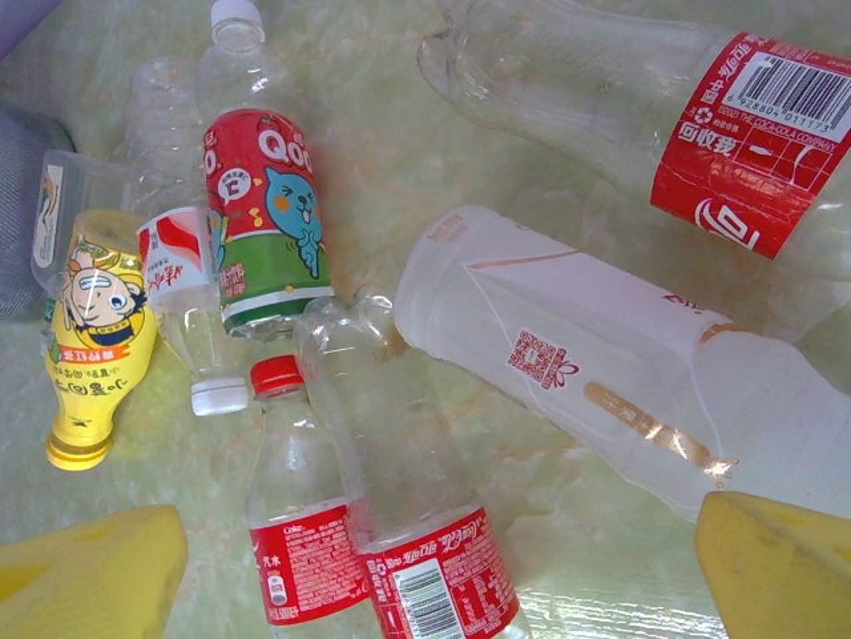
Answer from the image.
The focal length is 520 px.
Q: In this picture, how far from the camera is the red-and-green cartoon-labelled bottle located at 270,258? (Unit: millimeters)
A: I'd estimate 267 mm.
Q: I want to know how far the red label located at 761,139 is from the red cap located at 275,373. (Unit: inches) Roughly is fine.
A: About 9 in apart.
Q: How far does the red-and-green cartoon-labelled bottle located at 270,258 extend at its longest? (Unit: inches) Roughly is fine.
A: Around 5 in, longest side.
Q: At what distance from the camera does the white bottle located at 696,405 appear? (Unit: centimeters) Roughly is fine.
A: It's about 16 cm away.
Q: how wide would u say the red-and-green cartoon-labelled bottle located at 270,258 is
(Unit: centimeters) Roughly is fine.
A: About 6 cm.
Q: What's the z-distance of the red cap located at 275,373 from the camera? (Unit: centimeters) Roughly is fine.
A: About 28 cm from the camera.
